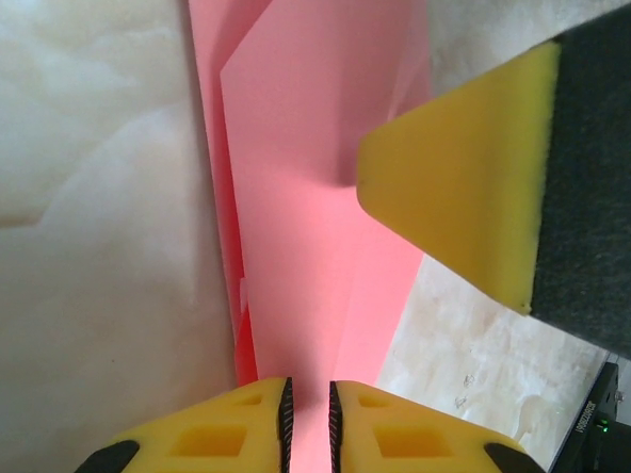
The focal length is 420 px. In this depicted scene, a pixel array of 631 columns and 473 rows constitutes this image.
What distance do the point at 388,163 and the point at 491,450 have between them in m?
0.049

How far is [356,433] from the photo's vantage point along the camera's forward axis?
2.63 inches

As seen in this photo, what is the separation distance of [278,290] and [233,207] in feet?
0.078

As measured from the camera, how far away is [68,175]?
7.3cm

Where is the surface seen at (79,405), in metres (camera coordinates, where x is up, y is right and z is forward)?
(-0.032, -0.044, 0.077)

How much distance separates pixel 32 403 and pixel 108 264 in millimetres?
27

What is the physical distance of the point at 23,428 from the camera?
71 mm

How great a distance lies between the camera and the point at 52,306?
73 mm

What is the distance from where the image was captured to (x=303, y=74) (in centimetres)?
10.6

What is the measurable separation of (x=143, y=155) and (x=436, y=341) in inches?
5.33

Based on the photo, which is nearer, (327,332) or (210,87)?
(210,87)

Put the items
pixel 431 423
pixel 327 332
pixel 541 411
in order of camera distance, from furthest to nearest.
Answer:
pixel 541 411 → pixel 327 332 → pixel 431 423

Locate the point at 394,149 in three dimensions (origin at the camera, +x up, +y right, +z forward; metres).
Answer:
(0.015, 0.014, 0.074)

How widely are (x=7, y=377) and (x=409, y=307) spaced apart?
12.2 centimetres

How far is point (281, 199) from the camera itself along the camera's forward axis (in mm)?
103

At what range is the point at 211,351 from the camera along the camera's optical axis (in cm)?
9.6

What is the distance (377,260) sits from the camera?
5.26 inches

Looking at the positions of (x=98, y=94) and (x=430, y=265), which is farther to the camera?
(x=430, y=265)

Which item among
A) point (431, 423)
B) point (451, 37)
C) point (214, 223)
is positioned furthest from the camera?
point (451, 37)

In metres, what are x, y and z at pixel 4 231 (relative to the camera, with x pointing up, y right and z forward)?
(0.001, -0.051, 0.067)

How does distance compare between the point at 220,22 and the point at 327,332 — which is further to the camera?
the point at 327,332

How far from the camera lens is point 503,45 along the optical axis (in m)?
0.196
